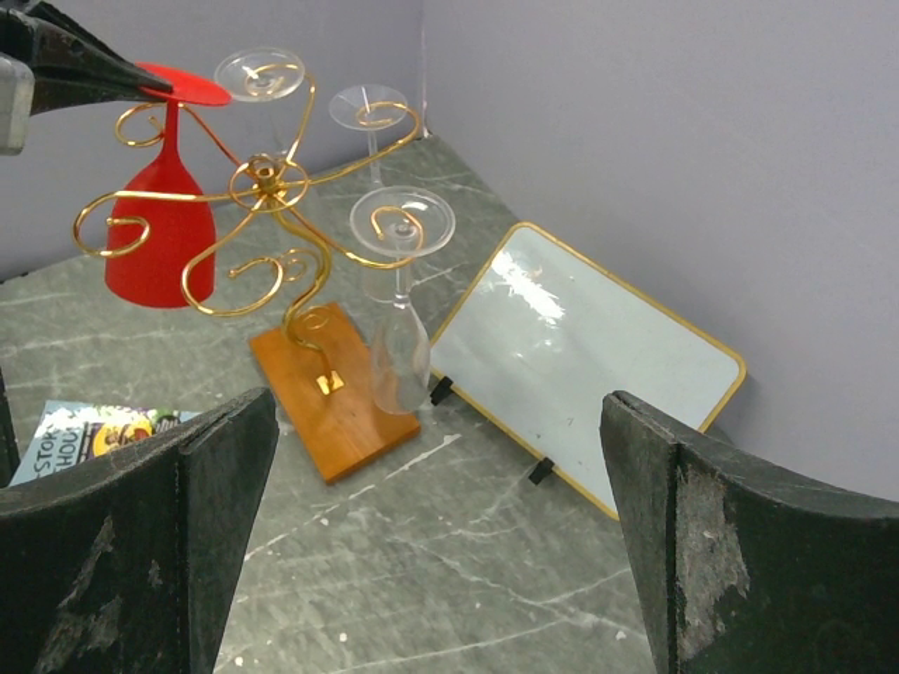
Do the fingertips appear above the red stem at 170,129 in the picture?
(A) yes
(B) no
B
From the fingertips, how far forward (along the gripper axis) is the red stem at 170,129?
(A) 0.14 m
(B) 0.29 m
B
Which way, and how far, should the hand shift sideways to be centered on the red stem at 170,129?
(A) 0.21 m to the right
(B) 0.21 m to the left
B
